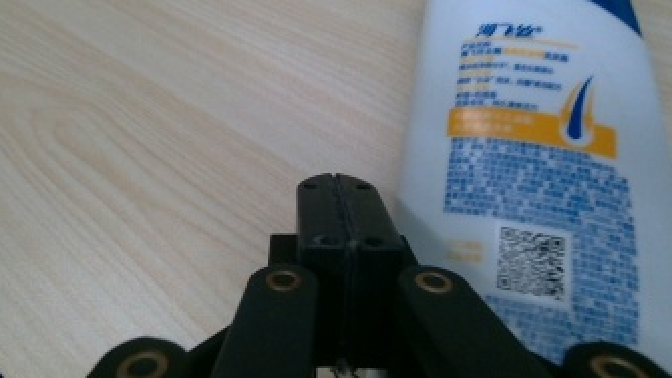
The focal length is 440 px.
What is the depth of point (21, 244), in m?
0.154
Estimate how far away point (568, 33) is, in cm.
10.2
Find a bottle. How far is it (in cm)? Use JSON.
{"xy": [536, 200], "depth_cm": 8.9}
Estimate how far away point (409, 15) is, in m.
0.156
